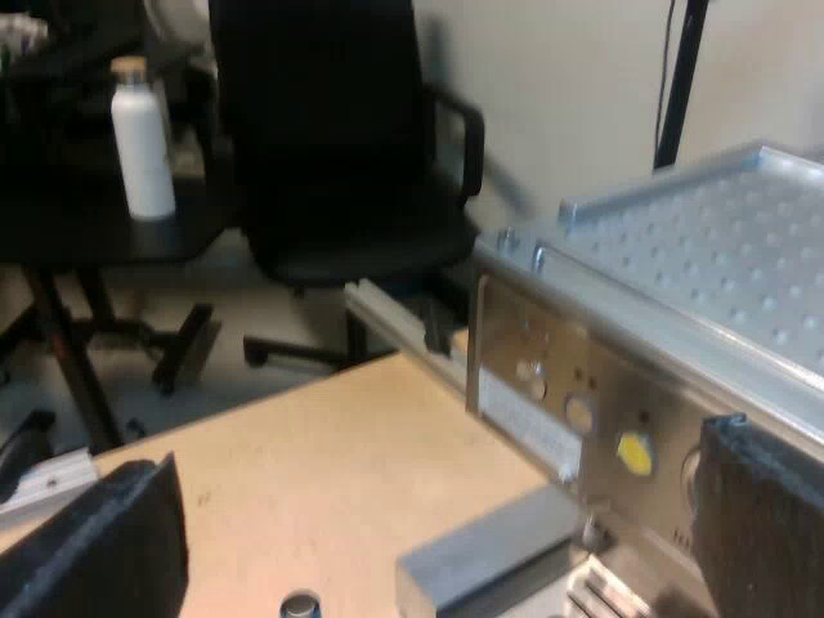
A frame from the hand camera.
will need to grip the white bottle, how wide is it
A) 2.7 cm
B) 4.6 cm
C) 7.8 cm
Answer: C
What's the distance between the white bottle located at (142,135) and the grey ledge located at (489,554)?
A) 23.5 cm
B) 47.7 cm
C) 96.6 cm
Answer: C
How long is the white bottle please?
A) 44.7 cm
B) 134.4 cm
C) 25.8 cm
D) 77.5 cm
Answer: C
